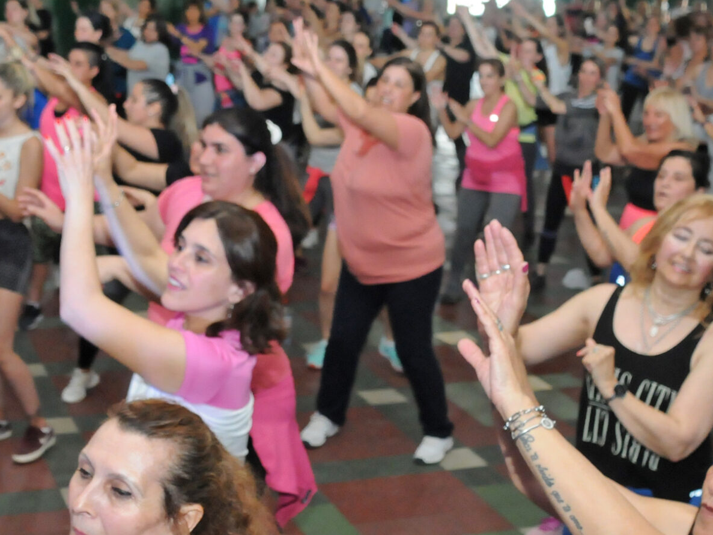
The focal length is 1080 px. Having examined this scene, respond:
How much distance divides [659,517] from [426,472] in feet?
9.29

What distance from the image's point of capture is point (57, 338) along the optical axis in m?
6.25

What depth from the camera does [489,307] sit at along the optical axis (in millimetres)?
2079

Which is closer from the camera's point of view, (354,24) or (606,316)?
(606,316)

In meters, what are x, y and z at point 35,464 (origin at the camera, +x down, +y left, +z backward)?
(0.88, 1.44, -4.68)

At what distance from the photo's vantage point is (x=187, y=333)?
8.46ft

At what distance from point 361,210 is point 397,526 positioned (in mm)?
1346

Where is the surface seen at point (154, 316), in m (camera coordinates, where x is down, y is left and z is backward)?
(0.14, 0.58, -3.06)

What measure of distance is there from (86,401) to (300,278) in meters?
2.70

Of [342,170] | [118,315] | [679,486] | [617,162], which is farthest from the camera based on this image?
[617,162]

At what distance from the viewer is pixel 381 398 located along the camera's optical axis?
5.80 m

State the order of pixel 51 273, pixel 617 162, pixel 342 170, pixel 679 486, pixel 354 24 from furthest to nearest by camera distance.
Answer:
pixel 354 24 → pixel 51 273 → pixel 617 162 → pixel 342 170 → pixel 679 486

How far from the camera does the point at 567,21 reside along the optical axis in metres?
14.6

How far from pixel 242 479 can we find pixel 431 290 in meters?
3.07

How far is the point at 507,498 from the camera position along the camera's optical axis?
4.79 m

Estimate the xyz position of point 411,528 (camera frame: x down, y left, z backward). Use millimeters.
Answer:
(1075, -225, -4446)

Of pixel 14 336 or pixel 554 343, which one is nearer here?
pixel 554 343

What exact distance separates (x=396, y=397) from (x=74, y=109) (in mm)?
2254

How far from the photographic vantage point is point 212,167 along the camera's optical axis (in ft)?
11.7

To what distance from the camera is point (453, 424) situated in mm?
5436

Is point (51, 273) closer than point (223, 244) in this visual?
No

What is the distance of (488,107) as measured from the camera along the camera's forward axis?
21.9 ft

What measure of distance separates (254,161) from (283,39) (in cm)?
543
